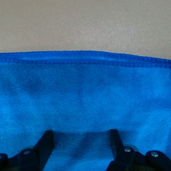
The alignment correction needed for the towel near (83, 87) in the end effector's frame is 0.1 inches to the right and 2.3 inches up.
